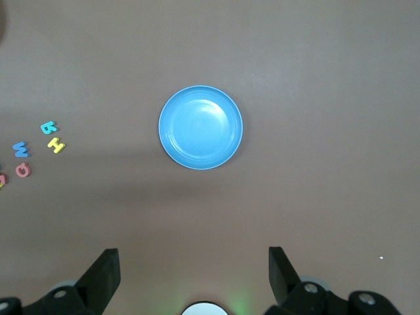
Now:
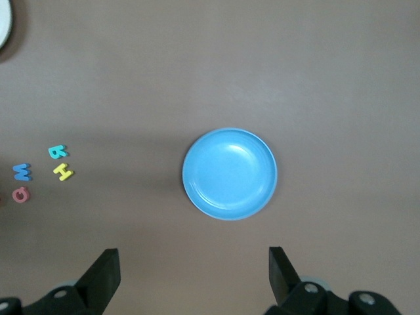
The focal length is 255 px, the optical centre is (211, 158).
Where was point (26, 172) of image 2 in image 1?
[24, 149]
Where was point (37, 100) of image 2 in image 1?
[24, 83]
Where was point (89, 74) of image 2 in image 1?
[66, 54]
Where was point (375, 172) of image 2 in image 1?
[333, 112]
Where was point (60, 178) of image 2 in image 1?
[54, 151]
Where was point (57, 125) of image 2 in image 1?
[45, 103]
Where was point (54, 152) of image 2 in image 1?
[46, 128]
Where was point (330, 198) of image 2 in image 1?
[295, 140]
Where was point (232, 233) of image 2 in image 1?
[212, 182]
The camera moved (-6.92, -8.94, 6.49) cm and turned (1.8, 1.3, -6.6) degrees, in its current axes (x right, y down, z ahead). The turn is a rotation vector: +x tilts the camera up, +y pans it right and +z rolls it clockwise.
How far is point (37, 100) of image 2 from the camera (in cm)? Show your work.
Match in image 1: (24, 83)
Lens distortion: small
With the camera's turn undone = (24, 83) rotated by (-1.8, -1.3, 6.6) degrees = (26, 69)
Shift in y = 69 - 100 = -31 px
Pixels from centre = 69 - 158 = -89 px
Depth = (focal length * move down - pixels from centre * move ahead) / shift = (255 * (-8.94) - (-89) * 6.49) / (-31) = (-2279.7 - (-577.61)) / (-31) = -1702.09 / (-31) = 54.9 cm
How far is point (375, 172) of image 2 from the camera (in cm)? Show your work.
Match in image 1: (333, 112)
Lens distortion: small
With the camera's turn undone = (333, 112) rotated by (-1.8, -1.3, 6.6) degrees = (329, 134)
Shift in x = 329 - 375 = -46 px
Pixels from centre = 329 - 211 = 118 px
Depth = (focal length * move right - pixels from centre * move ahead) / shift = (255 * (-6.92) - 118 * 6.49) / (-46) = (-1764.6 - 765.82) / (-46) = -2530.42 / (-46) = 55.0 cm
